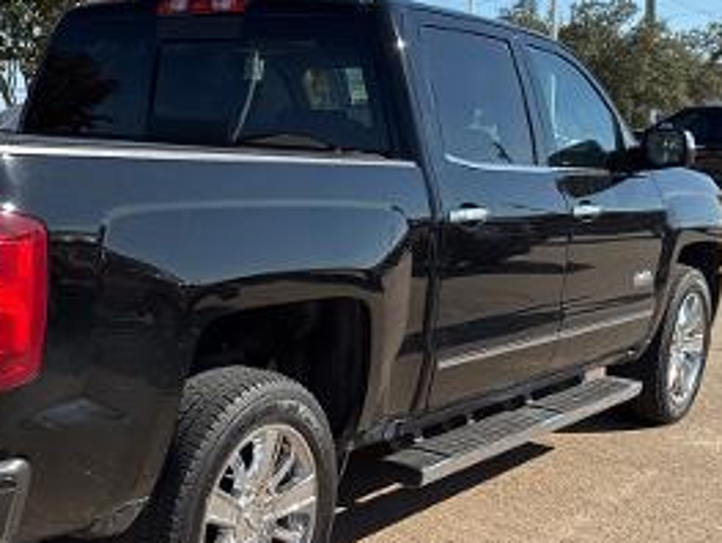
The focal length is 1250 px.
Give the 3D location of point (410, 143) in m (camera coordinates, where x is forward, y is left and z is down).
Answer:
(4.30, -0.16, -0.43)

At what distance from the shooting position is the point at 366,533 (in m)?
4.85

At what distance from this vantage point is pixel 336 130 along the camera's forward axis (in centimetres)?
442

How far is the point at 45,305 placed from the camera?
278 cm

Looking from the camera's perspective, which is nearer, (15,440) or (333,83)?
(15,440)

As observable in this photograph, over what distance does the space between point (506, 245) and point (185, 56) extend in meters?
1.39

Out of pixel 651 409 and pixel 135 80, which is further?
pixel 651 409

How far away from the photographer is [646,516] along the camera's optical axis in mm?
5305

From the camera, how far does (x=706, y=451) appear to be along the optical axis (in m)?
6.45

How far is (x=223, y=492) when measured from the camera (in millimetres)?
3512

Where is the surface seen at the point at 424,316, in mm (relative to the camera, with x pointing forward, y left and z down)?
(4264, -204, 153)

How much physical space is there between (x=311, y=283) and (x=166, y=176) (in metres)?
0.68

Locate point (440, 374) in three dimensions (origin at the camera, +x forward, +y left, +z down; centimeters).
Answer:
(447, -27, 36)

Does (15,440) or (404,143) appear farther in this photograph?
(404,143)

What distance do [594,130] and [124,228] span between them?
3.35 m

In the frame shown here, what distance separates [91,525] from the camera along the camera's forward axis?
307cm

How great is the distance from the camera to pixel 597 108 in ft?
19.7

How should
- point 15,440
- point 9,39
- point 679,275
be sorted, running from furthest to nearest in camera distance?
point 9,39 > point 679,275 > point 15,440

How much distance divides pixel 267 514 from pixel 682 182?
3.86m

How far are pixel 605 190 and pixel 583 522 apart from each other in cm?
148

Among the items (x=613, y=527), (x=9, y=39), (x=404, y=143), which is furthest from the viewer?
(x=9, y=39)

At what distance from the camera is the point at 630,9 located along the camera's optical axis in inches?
2043

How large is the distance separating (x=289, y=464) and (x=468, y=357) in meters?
1.11
